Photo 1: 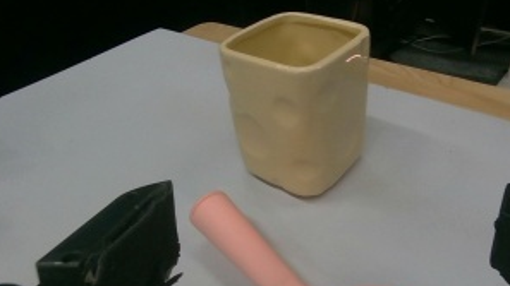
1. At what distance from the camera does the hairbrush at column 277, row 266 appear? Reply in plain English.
The estimated depth of the hairbrush at column 277, row 266 from the camera is 217 millimeters.
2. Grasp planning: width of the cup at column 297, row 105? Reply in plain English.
The cup at column 297, row 105 is approximately 98 millimeters in width.
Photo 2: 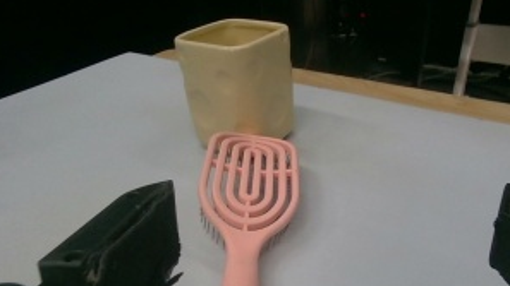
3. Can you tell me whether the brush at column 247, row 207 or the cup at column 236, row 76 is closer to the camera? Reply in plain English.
In the comparison between the brush at column 247, row 207 and the cup at column 236, row 76, the closer to the camera is the brush.
